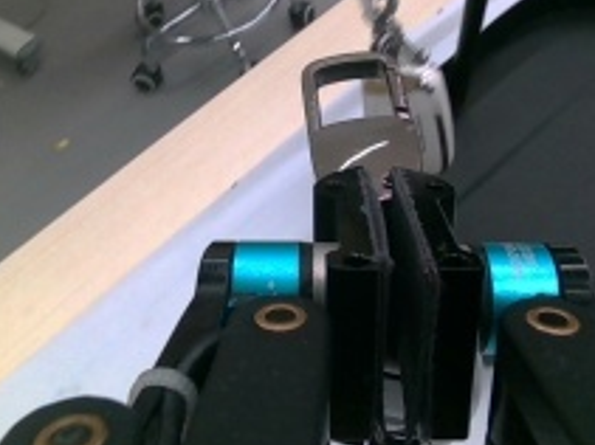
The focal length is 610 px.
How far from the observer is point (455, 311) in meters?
0.081

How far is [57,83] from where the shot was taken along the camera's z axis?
4.658ft

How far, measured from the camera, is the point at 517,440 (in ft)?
0.241

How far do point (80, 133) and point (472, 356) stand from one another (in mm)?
1354

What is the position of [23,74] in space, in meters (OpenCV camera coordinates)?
(-0.646, -0.352, 1.452)

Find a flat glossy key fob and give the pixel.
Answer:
(370, 156)

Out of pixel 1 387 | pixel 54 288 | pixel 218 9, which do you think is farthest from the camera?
pixel 218 9

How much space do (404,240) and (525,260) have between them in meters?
0.017

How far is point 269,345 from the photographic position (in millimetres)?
68

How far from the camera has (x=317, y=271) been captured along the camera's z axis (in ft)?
0.279

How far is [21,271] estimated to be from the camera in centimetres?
39.5

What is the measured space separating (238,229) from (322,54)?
17.2cm

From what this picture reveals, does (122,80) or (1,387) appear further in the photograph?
(122,80)

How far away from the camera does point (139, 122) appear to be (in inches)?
51.88

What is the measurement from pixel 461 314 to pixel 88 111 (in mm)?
1388

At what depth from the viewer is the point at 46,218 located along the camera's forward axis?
1.218 metres

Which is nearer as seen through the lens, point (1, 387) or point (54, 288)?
point (1, 387)

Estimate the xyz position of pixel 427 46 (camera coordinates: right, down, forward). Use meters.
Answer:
(0.091, -0.124, 0.421)
